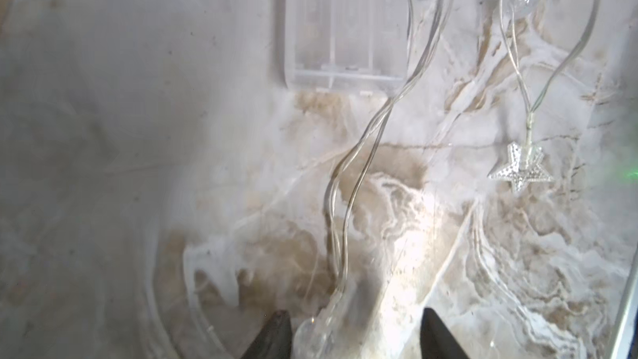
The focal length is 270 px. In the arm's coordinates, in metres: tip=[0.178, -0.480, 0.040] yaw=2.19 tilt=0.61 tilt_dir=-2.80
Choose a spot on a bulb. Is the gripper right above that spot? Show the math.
Bulb: pixel (310, 336)
Going straight down, the gripper lands at: (347, 299)
Error right in the image ≈ -0.016 m
Error up in the image ≈ -0.013 m
Image right, in the arm's axes = (cos(yaw), sin(yaw)) = (cos(2.19), sin(2.19)) = (-0.580, 0.814)
Image up, in the arm's axes = (-sin(yaw), cos(yaw)) = (-0.814, -0.580)
Move = error right · image right + error up · image up = -0.016 · (-0.580, 0.814) + (-0.013) · (-0.814, -0.580) = (0.020, -0.005) m
Goal = tip + move = (0.178, -0.480) + (0.020, -0.005) = (0.198, -0.485) m
Distance to move = √(0.020² + (-0.005)²) = 0.021 m
Lined up (within 0.02 m)? 0.021 ≥ 0.02, so no
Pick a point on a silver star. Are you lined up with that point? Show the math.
Silver star: pixel (521, 167)
Going straight down, the gripper lands at: (347, 299)
Error right in the image ≈ 0.092 m
Error up in the image ≈ 0.056 m
Image right, in the arm's axes = (cos(yaw), sin(yaw)) = (cos(2.19), sin(2.19)) = (-0.580, 0.814)
Image up, in the arm's axes = (-sin(yaw), cos(yaw)) = (-0.814, -0.580)
Move = error right · image right + error up · image up = 0.092 · (-0.580, 0.814) + 0.056 · (-0.814, -0.580) = (-0.099, 0.042) m
Goal = tip + move = (0.178, -0.480) + (-0.099, 0.042) = (0.079, -0.438) m
Distance to move = √((-0.099)² + 0.042²) = 0.108 m
Lined up (within 0.02 m)? 0.108 ≥ 0.02, so no
